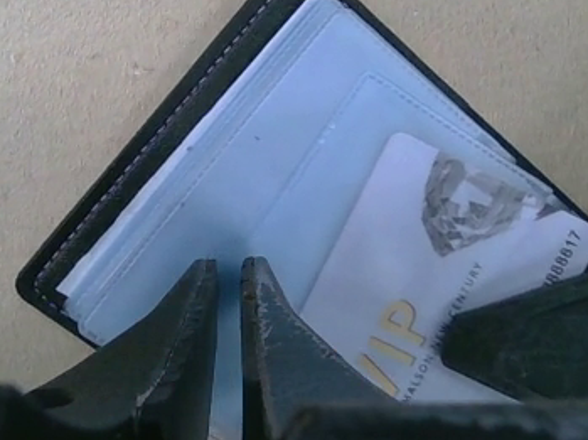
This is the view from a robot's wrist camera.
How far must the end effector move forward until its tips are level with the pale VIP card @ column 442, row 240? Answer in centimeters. Around 1.2 cm
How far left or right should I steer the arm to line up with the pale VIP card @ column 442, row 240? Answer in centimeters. Right 5.2 cm
